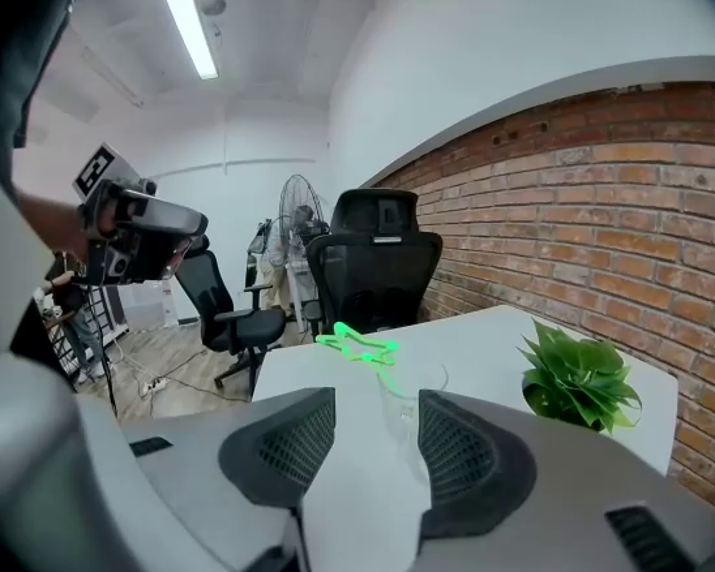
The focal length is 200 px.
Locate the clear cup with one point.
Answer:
(403, 405)

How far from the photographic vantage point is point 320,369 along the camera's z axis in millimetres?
382

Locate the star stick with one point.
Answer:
[359, 348]

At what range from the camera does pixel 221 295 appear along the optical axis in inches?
53.37

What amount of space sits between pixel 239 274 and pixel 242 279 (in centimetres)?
8.4

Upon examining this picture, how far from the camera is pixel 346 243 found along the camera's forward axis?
657mm

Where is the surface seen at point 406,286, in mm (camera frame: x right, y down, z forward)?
(203, -1, 802)

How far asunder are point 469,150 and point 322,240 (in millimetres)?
732

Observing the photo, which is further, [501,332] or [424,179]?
[424,179]

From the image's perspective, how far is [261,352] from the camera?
4.831ft

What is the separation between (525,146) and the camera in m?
0.456

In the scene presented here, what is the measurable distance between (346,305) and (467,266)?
56.5 centimetres

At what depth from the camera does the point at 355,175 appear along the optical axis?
67.59 inches

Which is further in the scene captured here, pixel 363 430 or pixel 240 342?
pixel 240 342

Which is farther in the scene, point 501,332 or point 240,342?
point 240,342

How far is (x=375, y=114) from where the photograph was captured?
1.186 m

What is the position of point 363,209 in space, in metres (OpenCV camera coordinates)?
(0.018, -0.266, 0.662)

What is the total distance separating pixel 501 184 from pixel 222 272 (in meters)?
3.198

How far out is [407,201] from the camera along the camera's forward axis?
0.685 metres
